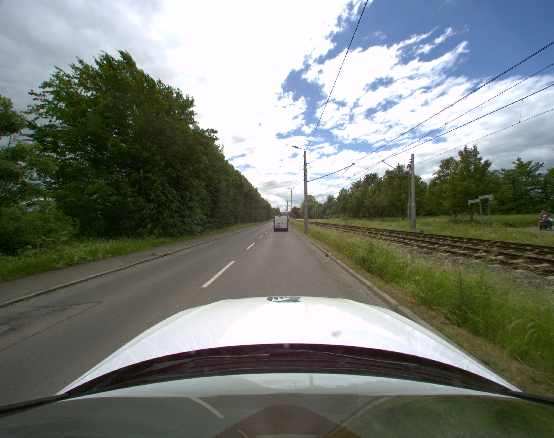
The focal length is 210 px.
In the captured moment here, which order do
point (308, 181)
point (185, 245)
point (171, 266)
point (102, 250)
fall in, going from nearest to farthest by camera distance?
1. point (171, 266)
2. point (102, 250)
3. point (185, 245)
4. point (308, 181)

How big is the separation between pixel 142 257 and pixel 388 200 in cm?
3782

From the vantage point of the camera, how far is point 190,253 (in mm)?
9959

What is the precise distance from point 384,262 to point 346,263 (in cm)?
143

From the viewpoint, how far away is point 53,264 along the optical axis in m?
6.72

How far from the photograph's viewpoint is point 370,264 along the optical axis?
5.88 m

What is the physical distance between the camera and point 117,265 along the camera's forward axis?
7622mm

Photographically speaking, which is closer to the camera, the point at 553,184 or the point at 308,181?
the point at 308,181

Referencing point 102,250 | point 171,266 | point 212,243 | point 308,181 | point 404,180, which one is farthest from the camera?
point 404,180

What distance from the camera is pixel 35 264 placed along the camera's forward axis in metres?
6.21

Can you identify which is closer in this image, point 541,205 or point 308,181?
point 308,181

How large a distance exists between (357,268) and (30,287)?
8.53 meters

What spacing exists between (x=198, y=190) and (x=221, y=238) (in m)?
6.24

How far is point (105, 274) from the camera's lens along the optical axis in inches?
253

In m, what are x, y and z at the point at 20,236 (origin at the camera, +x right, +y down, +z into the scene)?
(-9.49, 0.66, 7.55)

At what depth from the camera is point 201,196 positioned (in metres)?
21.5

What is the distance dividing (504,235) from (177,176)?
78.0ft

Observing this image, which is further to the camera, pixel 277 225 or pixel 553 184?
pixel 553 184

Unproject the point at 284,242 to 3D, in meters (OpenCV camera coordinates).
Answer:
(0.22, 1.61, 13.61)

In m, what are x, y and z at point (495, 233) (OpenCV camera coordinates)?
(15.88, 1.12, 15.35)

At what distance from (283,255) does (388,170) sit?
38085mm

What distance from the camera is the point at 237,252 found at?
9.73 metres

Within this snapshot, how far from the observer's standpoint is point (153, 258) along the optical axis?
8796mm
